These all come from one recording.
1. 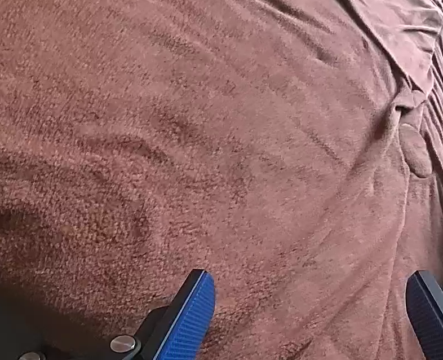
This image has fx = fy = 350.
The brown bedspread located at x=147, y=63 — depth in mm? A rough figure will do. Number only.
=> 154
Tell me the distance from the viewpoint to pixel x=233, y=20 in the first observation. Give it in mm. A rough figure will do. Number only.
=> 196
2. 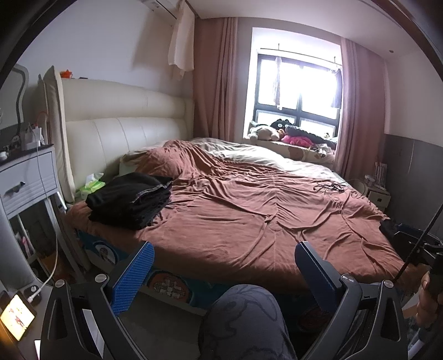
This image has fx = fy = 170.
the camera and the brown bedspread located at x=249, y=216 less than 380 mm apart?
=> nope
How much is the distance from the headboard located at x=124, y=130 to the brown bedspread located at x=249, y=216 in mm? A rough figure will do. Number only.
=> 960
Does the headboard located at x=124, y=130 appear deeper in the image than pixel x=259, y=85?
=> nope
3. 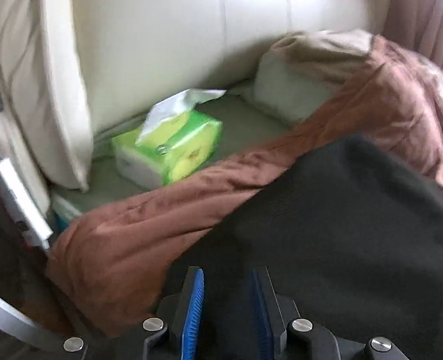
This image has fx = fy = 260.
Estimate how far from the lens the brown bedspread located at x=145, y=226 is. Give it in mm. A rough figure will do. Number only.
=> 264
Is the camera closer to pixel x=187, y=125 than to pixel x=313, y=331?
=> nope
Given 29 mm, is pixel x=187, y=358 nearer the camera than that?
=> nope
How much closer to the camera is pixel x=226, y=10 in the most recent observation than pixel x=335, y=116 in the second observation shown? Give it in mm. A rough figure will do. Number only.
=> 1859
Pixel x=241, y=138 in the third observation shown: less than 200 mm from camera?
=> nope
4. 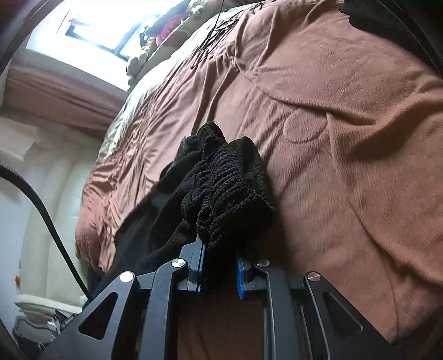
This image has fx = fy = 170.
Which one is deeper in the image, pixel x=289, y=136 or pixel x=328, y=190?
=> pixel x=289, y=136
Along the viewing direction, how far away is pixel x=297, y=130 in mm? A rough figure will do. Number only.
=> 177
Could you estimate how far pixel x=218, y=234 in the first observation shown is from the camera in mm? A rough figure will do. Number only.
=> 145
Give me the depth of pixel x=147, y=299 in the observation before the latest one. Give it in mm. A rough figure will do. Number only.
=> 210
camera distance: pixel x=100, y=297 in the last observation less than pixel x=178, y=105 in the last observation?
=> yep
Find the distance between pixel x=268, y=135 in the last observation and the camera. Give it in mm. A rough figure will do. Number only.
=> 203
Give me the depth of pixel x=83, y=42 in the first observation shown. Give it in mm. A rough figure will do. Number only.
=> 139
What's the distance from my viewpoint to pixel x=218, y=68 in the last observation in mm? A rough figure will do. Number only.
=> 360
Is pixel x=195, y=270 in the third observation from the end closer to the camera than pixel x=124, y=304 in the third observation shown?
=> nope
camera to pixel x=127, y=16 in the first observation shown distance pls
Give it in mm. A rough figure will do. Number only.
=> 156
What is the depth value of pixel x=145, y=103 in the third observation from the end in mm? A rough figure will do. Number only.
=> 1112
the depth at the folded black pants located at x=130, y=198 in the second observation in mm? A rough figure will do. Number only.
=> 461
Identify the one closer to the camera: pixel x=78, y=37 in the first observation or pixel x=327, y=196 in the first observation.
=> pixel x=78, y=37 in the first observation
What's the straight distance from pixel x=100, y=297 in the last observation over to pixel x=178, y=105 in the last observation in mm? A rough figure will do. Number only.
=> 497
